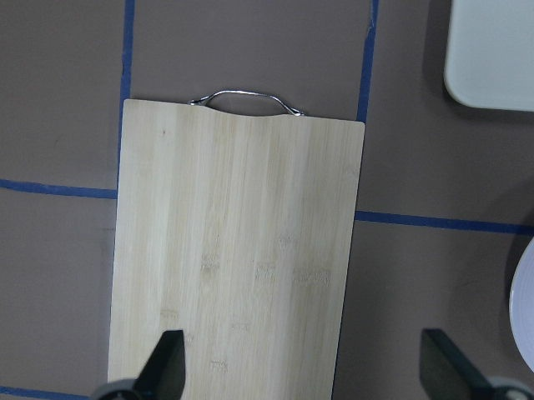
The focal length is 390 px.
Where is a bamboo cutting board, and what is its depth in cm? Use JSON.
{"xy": [236, 206], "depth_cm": 39.6}
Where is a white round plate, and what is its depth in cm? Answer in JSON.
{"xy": [521, 293], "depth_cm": 37.3}
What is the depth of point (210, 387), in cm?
41.6
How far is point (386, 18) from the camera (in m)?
0.380
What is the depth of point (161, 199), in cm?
39.8
